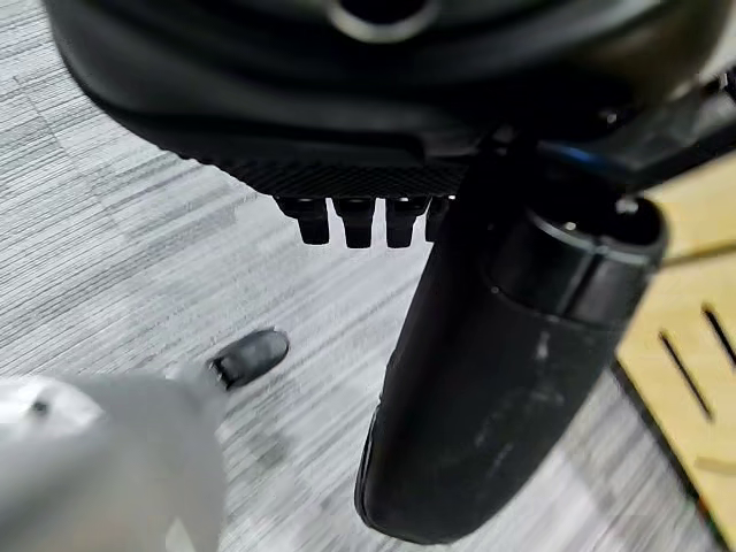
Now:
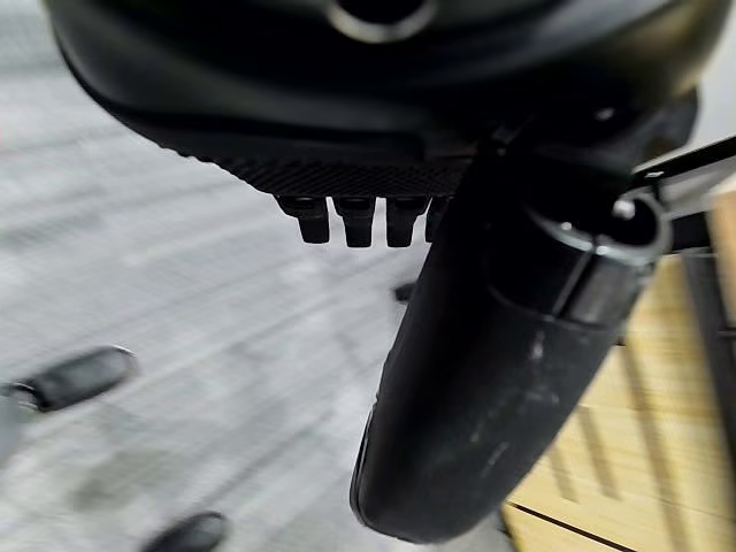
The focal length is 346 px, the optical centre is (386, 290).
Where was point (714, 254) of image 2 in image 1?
out of view
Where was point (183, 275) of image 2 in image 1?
[283, 253]
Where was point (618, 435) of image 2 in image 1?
out of view
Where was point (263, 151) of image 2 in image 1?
on the gripper
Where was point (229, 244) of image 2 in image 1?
hidden
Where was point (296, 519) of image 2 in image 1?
hidden
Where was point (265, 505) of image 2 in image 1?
hidden
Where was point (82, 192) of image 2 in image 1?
[187, 197]
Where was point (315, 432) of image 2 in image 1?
hidden
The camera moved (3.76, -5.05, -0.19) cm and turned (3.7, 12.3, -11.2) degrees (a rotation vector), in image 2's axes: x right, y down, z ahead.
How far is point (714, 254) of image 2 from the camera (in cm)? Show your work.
In image 1: out of view, so can't triangulate
Estimated depth ≈ 35.4 cm
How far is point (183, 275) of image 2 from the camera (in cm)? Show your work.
In image 1: (283, 253)
Lens distortion: small
Corrected for the turn = (283, 253) rotated by (-3.7, -12.3, 11.2) degrees = (205, 245)
Shift in y = 245 - 275 = -30 px
Pixels from centre = 245 - 290 = -45 px
Depth = (focal length * move down - pixels from centre * move ahead) / shift = (346 * (-5.05) - (-45) * (-0.19)) / (-30) = (-1747.3 - 8.55) / (-30) = -1755.85 / (-30) = 58.5 cm
